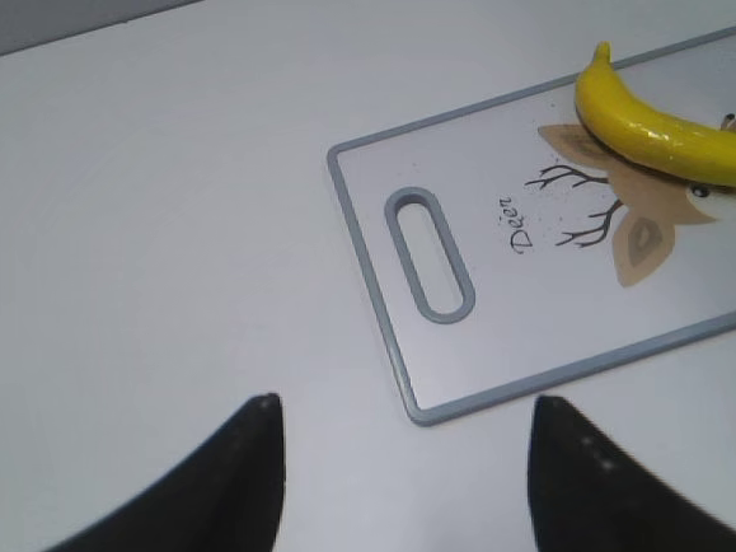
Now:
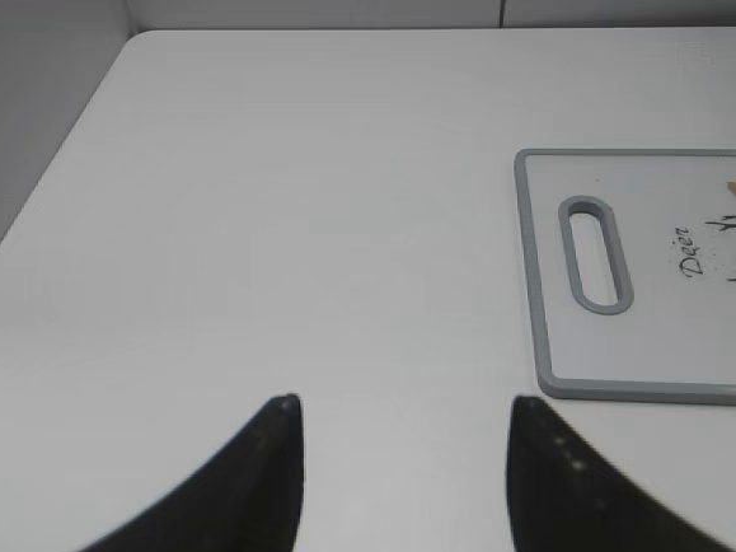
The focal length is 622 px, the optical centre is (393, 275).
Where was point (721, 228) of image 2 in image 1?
[540, 186]
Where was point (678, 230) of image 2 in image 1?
[501, 202]
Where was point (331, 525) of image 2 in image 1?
out of view
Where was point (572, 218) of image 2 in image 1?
[400, 215]
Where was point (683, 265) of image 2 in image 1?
[513, 241]
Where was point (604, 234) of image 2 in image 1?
[435, 225]
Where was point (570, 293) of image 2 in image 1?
[415, 306]
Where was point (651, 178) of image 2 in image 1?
[465, 144]
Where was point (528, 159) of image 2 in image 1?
[339, 158]
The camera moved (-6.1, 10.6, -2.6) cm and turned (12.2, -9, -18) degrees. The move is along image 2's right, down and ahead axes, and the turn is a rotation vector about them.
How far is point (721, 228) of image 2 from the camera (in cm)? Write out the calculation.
Match in image 1: (540, 186)
Lens distortion: small
Without the rotation = (540, 186) rotated by (-12.2, 9, 18) degrees = (647, 384)
Shift in y = 384 − 228 = 156 px
Pixels from centre = 384 − 275 = 109 px
Depth = (focal length × move down − pixels from centre × move ahead) / shift = (622 × 10.6 − 109 × (-2.6)) / 156 = (6593.2 − (-283.4)) / 156 = 6876.6 / 156 = 44.1 cm
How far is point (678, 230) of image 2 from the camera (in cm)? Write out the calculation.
Match in image 1: (501, 202)
Lens distortion: small
Without the rotation = (501, 202) rotated by (-12.2, 9, 18) degrees = (602, 387)
Shift in y = 387 − 230 = 157 px
Pixels from centre = 387 − 275 = 112 px
Depth = (focal length × move down − pixels from centre × move ahead) / shift = (622 × 10.6 − 112 × (-2.6)) / 157 = (6593.2 − (-291.2)) / 157 = 6884.4 / 157 = 43.8 cm
